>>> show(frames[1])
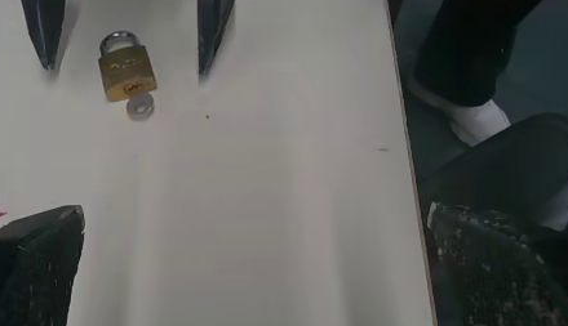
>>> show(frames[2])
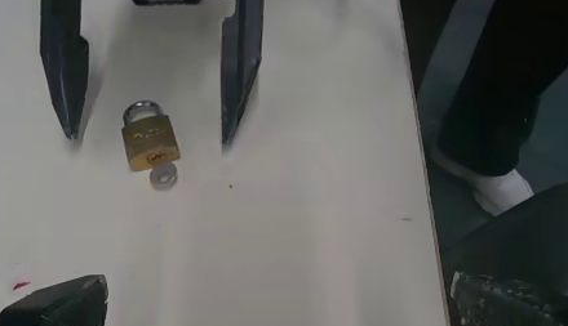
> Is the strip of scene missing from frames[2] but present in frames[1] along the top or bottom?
bottom
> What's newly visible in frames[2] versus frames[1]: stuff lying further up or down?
up
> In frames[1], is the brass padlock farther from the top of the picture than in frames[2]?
no
